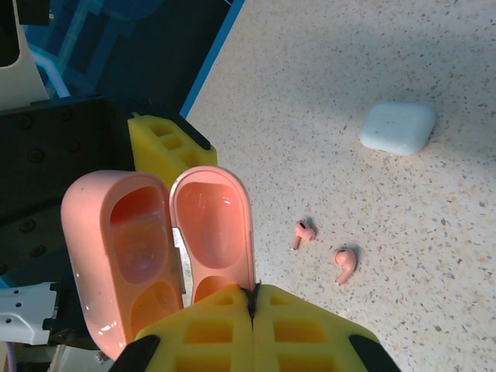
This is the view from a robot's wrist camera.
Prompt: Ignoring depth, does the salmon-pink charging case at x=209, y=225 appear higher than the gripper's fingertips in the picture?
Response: Yes.

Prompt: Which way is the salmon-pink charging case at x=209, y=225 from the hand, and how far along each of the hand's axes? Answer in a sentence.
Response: To touch the salmon-pink charging case at x=209, y=225, the robot must shift its gripper 13 mm left, 25 mm up and 4 mm forward.

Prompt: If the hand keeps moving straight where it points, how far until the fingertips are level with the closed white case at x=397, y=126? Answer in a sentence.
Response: Only counting the approach direction, the closed white case at x=397, y=126 is forward of the fingertip plane by 179 mm.

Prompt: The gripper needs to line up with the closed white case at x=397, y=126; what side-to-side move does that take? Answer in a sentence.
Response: Centering the tool tip on the closed white case at x=397, y=126 calls for a sideways translation of 121 mm right.

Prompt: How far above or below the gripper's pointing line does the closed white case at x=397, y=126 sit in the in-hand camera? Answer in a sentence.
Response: Looking through the wrist camera, the vertical separation between the gripper's forward line and the closed white case at x=397, y=126 is 8 mm up.

